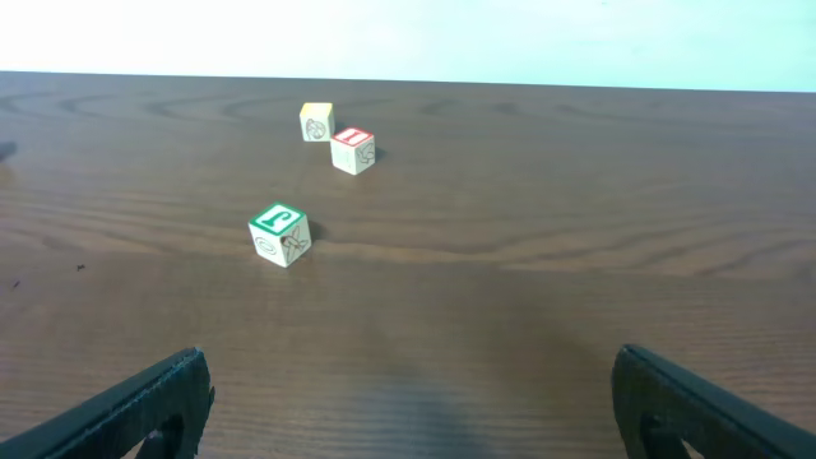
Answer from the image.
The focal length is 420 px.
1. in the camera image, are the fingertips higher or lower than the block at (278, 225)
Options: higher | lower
lower
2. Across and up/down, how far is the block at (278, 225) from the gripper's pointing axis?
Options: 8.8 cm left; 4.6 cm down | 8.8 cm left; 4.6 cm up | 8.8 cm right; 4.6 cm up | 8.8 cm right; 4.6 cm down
8.8 cm left; 4.6 cm down
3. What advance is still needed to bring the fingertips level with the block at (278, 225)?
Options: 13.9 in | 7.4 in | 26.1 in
7.4 in
